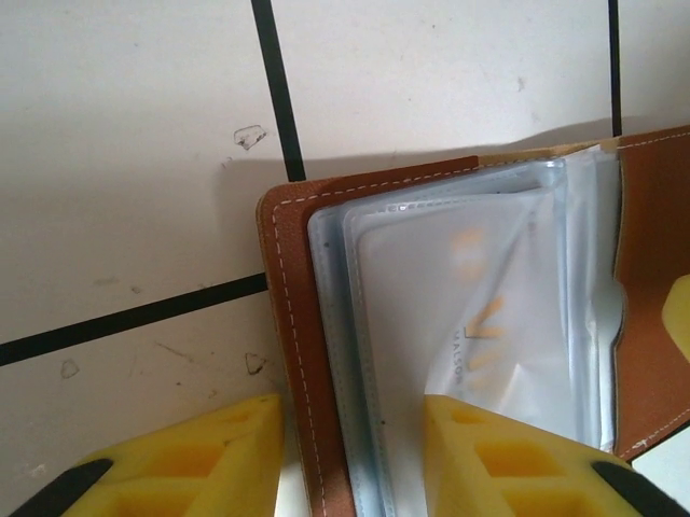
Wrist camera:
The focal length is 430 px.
The camera is separated from the surface at (x=164, y=119) by 8.0 cm.
Relative to the camera, the surface at (x=377, y=397) sits at a depth of 8.8 cm.
The distance from the camera to the surface at (x=333, y=150) is 9.3 cm.
The surface at (x=216, y=366) is at a depth of 9.1 cm.
Measured from the camera, the surface at (x=341, y=50) is 9.1 cm away.
From the look of it, the surface at (x=308, y=391) is 8.7 cm from the camera.
